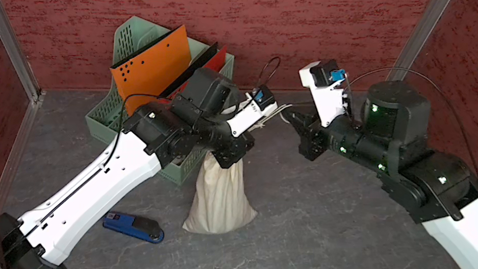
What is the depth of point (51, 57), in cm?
116.8
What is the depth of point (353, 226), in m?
0.946
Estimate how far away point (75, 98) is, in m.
1.219
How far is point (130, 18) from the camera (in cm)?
103.6
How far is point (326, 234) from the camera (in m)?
0.928
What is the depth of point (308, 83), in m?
0.536
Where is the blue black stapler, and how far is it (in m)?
(148, 230), 0.924 m
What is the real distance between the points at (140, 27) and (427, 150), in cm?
79.0
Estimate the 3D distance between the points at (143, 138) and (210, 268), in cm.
50.9
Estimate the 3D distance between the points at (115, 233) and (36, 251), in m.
0.515
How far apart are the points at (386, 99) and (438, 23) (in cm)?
76.6
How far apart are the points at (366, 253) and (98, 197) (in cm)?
73.1
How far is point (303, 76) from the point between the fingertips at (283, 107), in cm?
10.4
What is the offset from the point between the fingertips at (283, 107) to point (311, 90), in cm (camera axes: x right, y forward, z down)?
1.7, -10.3, -2.0
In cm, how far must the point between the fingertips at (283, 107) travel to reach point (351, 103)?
11.1
